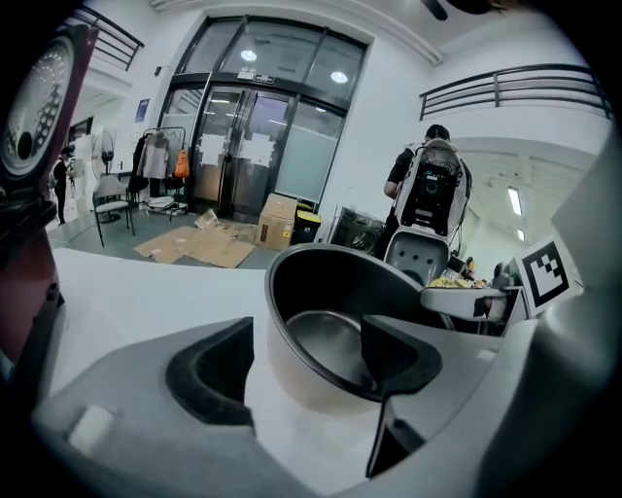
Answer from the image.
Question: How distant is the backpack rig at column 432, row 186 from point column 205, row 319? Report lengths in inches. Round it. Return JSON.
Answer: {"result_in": 38}

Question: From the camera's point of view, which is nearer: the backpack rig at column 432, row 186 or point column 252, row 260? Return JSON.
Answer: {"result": "backpack rig at column 432, row 186"}

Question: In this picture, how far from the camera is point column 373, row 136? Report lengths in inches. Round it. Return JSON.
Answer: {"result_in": 79}

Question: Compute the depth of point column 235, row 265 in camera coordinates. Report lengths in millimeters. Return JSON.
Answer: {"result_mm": 1475}

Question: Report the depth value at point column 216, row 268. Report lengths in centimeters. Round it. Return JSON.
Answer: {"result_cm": 33}

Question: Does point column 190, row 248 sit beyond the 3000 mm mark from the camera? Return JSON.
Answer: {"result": false}

